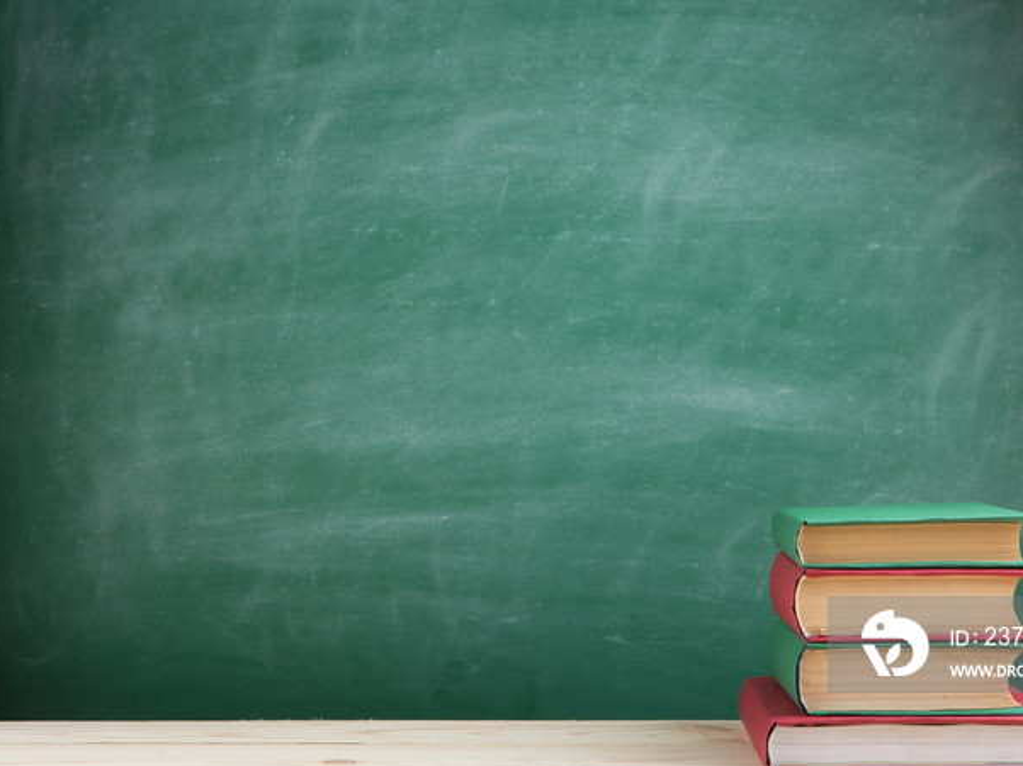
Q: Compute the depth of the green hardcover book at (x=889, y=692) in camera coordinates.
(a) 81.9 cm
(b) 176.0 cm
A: a
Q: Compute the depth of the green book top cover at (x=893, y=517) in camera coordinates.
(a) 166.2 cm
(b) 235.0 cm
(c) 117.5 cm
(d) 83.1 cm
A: d
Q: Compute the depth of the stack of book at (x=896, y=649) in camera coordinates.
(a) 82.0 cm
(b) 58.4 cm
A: a
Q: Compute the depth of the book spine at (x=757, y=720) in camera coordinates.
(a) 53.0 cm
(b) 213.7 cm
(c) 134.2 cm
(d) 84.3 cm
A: d
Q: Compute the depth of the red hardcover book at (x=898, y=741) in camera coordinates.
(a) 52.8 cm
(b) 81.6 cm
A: b
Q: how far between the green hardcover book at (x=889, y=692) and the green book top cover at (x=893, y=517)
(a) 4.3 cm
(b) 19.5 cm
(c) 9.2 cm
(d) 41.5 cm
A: c
